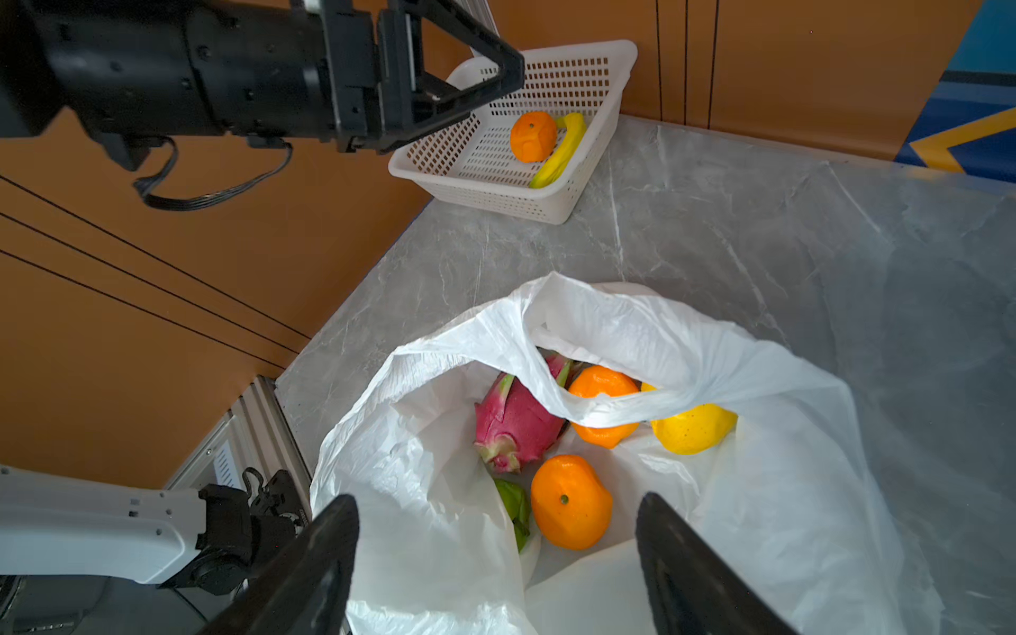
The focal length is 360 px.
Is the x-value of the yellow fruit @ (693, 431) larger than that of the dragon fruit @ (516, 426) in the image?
yes

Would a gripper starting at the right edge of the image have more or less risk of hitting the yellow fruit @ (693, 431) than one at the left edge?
more

